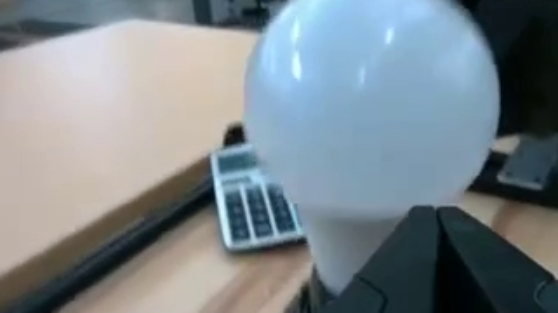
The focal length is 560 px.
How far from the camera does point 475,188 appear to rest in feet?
2.00

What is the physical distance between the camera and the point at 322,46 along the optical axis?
0.11m

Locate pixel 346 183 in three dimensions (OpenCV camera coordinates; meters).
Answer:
(0.014, 0.005, 0.114)

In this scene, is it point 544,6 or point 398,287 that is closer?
point 398,287

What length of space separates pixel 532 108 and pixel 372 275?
0.455 feet

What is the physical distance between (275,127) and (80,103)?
922 mm

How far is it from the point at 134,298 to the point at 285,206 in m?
0.17

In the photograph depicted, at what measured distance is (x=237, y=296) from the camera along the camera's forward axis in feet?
1.65

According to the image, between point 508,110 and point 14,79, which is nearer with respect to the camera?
point 508,110

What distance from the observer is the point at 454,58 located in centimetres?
11.1

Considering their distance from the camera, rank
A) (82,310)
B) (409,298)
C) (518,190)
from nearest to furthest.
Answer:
(409,298), (82,310), (518,190)

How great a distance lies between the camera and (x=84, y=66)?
1.19 metres

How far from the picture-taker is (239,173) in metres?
0.64

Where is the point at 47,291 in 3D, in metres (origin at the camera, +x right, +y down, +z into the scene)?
(-0.189, 0.112, 0.521)

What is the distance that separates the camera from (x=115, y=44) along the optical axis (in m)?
1.34

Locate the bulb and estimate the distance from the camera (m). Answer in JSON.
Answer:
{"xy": [372, 101], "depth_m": 0.108}

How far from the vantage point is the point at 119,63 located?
1.19 m

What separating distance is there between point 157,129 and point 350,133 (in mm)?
760
